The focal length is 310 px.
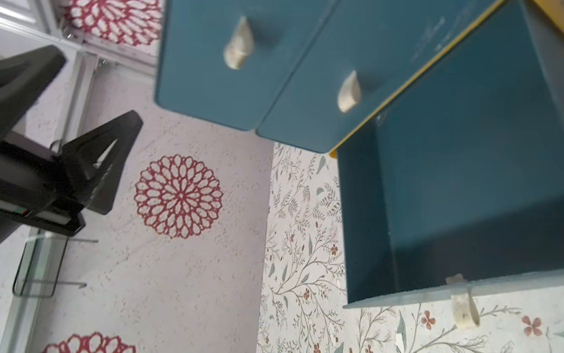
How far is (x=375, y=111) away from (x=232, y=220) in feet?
1.802

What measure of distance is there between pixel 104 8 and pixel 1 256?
42.3 centimetres

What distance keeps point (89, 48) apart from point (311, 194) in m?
0.512

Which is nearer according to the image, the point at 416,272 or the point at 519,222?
the point at 519,222

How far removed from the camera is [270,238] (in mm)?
620

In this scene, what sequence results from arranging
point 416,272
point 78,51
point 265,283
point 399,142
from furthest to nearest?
1. point 78,51
2. point 265,283
3. point 399,142
4. point 416,272

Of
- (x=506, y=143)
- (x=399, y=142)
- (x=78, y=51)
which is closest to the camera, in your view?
(x=506, y=143)

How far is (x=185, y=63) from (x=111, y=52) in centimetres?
58.8

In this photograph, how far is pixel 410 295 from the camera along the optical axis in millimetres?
192

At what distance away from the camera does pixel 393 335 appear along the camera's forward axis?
10.58 inches

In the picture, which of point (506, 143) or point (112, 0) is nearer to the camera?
point (506, 143)

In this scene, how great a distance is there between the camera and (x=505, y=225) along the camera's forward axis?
0.194 metres

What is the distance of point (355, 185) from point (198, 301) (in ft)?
1.631

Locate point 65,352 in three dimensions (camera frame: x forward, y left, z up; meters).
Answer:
(0.562, 0.365, -0.285)

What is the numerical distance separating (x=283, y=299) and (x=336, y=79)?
0.398 m

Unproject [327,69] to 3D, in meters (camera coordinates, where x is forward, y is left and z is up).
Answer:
(0.200, -0.030, 0.062)

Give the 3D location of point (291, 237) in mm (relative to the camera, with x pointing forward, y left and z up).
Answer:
(529, -19, -99)

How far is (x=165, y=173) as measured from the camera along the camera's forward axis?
2.312 ft

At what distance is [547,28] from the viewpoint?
6.29 inches

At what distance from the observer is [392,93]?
0.219m

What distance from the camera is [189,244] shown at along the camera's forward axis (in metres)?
0.684

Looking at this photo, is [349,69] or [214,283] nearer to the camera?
[349,69]

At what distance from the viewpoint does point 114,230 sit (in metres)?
0.638
